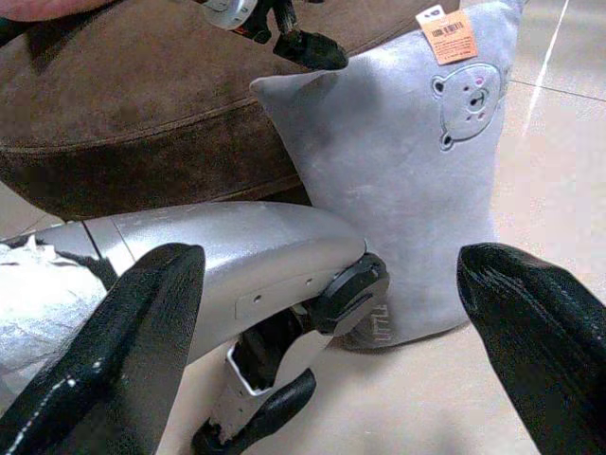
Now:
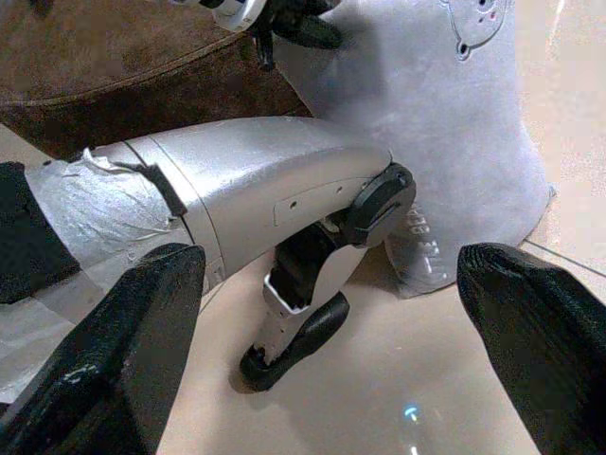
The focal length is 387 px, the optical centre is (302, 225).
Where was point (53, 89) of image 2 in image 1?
[36, 139]
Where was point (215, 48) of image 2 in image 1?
[202, 118]
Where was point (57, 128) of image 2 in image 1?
[33, 176]
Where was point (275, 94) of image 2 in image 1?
[258, 165]
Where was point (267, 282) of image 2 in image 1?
[229, 356]
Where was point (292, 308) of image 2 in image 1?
[252, 389]
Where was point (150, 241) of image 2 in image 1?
hidden
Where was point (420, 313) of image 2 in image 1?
[389, 398]
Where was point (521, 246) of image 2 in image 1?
hidden
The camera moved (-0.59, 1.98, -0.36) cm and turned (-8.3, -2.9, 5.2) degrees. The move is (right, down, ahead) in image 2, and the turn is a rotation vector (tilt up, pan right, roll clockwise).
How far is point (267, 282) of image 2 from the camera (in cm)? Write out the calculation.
Match in image 1: (229, 356)
Lens distortion: small
Corrected for the turn = (229, 356) rotated by (8.3, 2.9, -5.2) degrees = (261, 300)
Parallax in y = 300 - 282 = 18 px
Pixels from centre = 300 - 225 = 75 px
Depth = (focal length · move down - pixels from centre · move ahead) / parallax = (387 · 1.98 - 75 · (-0.36)) / 18 = (766.26 - (-27)) / 18 = 793.26 / 18 = 44.1 cm
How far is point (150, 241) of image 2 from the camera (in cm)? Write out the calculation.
Match in image 1: hidden, so can't triangulate
Estimated depth ≈ 16.5 cm
